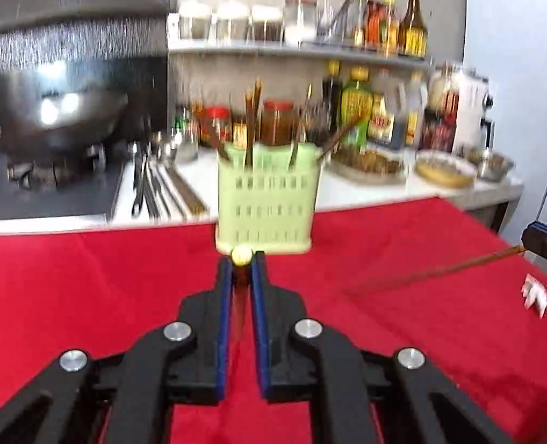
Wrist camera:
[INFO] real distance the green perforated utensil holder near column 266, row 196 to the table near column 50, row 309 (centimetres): 31.0
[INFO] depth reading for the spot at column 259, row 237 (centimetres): 46.7
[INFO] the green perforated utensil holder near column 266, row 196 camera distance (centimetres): 43.5
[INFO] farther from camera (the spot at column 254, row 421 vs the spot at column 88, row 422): spot at column 254, row 421
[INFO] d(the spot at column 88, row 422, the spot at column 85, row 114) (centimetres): 81.4
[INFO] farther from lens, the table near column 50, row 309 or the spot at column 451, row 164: spot at column 451, row 164
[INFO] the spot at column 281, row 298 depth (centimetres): 10.0
